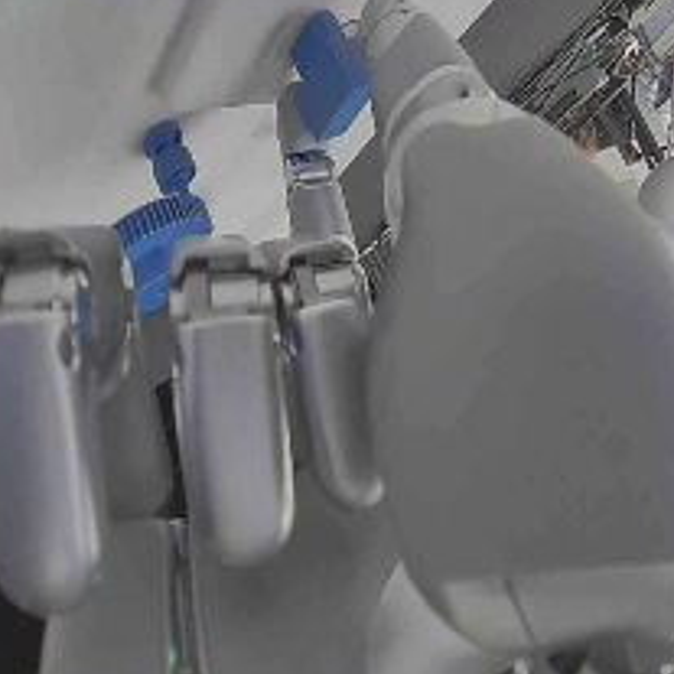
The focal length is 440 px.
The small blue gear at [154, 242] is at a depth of 6.7 inches.
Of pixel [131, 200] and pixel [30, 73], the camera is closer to pixel [30, 73].
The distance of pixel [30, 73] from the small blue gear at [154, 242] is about 3.6 inches.
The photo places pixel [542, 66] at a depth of 17.1 inches.
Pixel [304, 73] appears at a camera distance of 4.7 inches.
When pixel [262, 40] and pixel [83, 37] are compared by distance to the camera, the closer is pixel [83, 37].
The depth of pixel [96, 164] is 5.0 inches.
